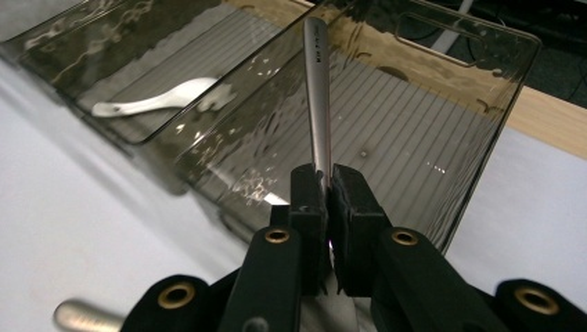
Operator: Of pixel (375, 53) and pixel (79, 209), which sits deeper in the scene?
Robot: pixel (375, 53)
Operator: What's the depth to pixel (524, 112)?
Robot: around 29.4 cm
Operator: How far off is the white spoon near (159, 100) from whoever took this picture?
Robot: around 30.1 cm
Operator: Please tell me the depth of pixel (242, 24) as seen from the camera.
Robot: around 38.2 cm
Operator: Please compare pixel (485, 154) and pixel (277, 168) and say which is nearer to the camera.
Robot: pixel (485, 154)
